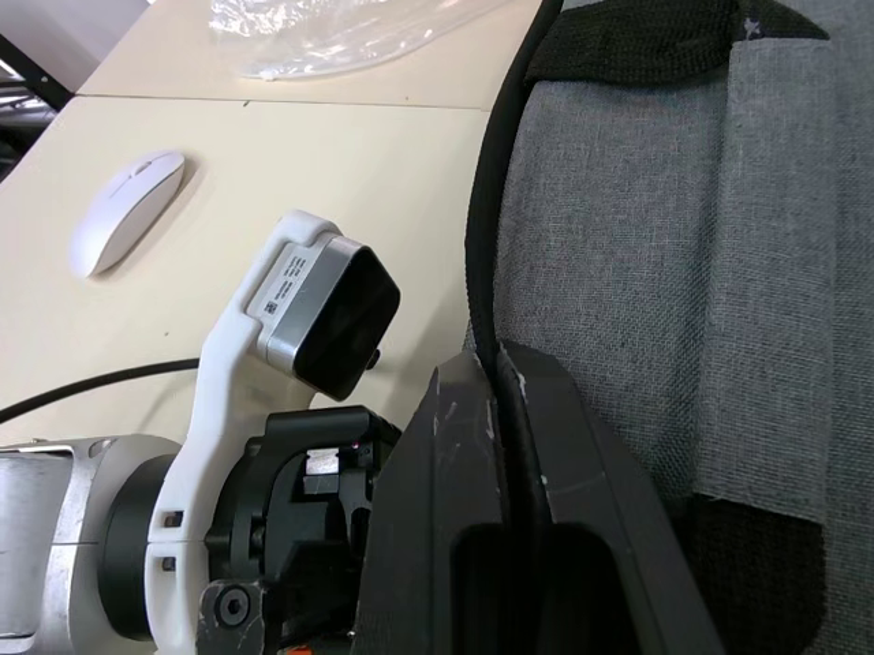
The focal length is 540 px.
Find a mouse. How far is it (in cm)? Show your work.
Location: (126, 208)
Edges: (72, 270), (175, 151)
Size in pixels = sqrt((175 - 72)^2 + (270 - 151)^2) = 157 px
Physical size ≈ 11.3 cm
Distance from the camera = focal length * physical size / size in pixels = 540 * 11.3 / 157 = 38.9 cm
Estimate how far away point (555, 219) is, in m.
0.116
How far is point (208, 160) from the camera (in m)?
0.399
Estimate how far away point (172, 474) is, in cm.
12.7
